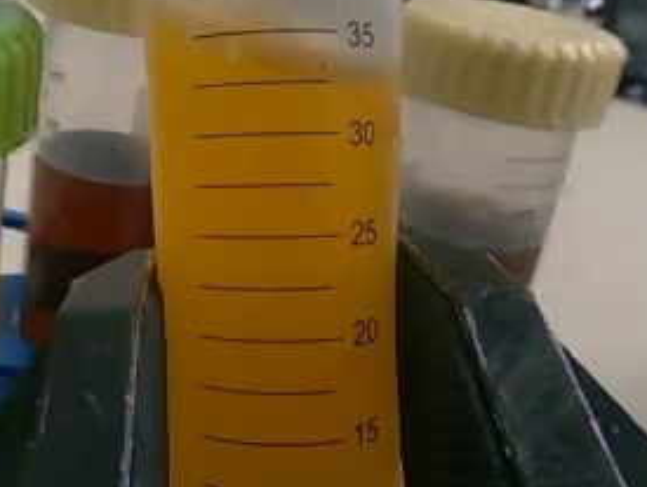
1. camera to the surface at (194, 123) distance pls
About 8.7 centimeters from the camera.
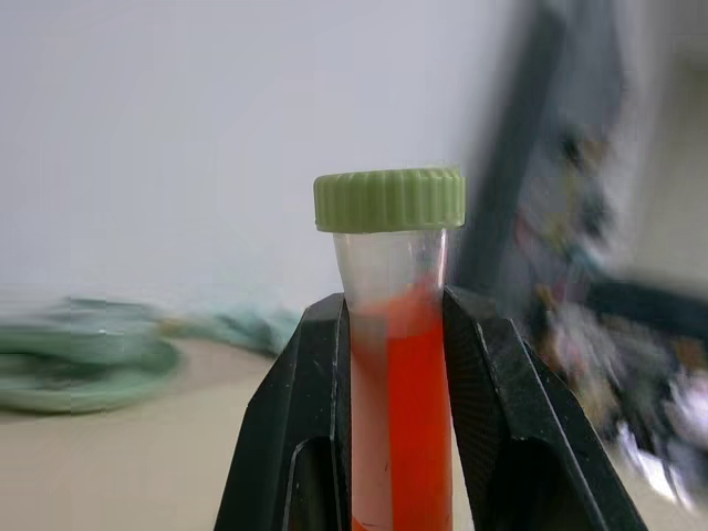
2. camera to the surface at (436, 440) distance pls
About 9.5 centimeters from the camera.
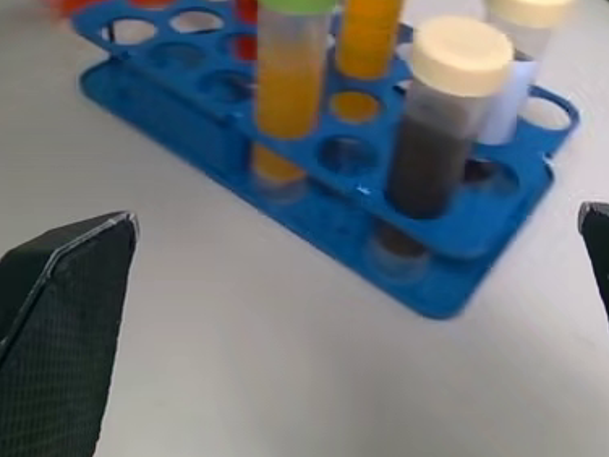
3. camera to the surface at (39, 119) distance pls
About 33.3 centimeters from the camera.
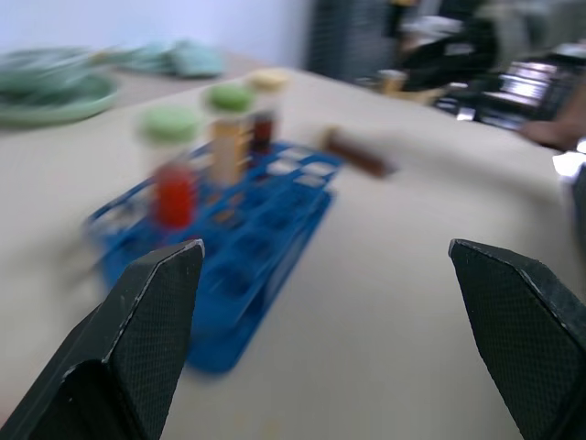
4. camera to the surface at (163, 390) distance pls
About 7.2 centimeters from the camera.
